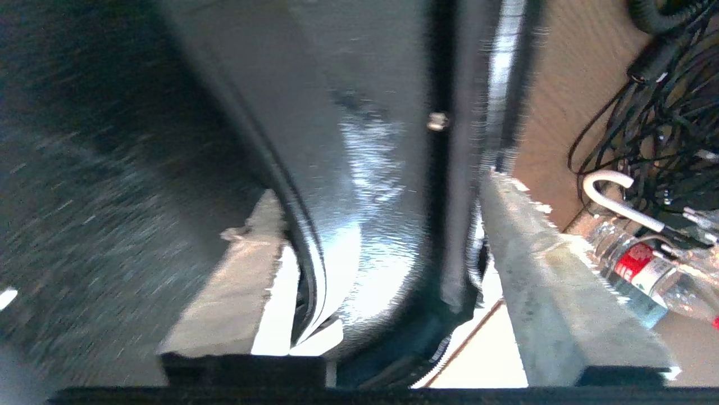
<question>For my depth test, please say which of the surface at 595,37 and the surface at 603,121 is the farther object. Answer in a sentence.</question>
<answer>It would be the surface at 603,121.</answer>
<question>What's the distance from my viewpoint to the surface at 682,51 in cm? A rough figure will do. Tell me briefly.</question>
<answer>Depth: 41 cm.</answer>
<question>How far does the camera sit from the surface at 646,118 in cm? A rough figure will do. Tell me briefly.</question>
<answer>Roughly 46 cm.</answer>
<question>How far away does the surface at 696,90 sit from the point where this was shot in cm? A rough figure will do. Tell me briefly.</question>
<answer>Close to 46 cm.</answer>
